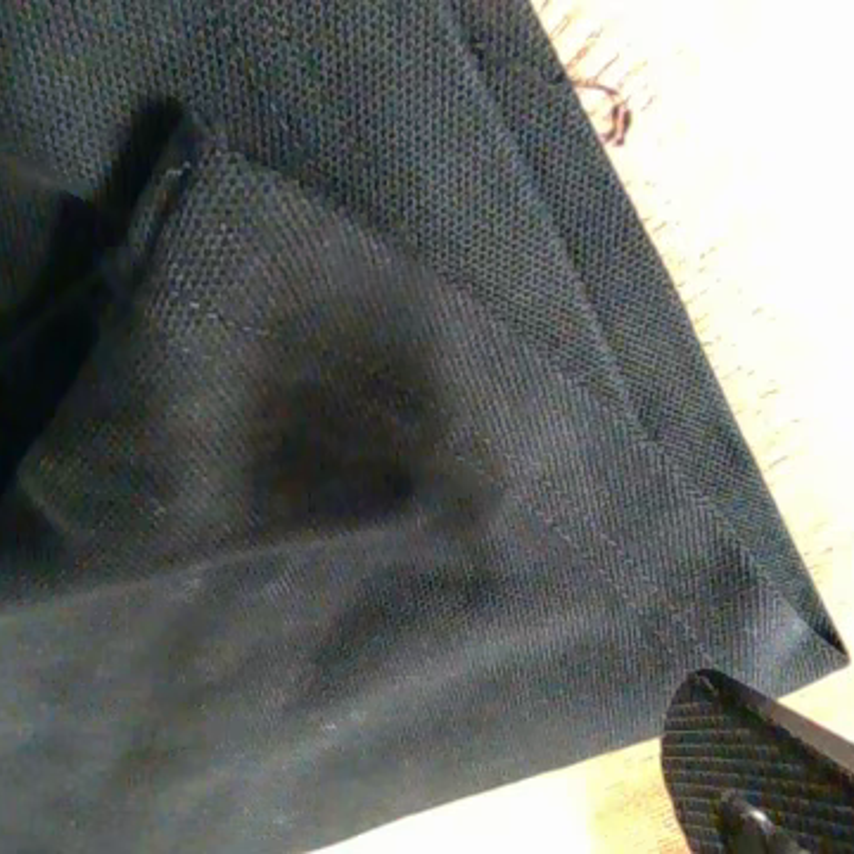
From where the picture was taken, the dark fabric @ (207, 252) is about 8.9 cm away.
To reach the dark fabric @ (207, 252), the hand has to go left.
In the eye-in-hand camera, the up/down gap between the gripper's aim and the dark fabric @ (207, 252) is 5.2 cm up.
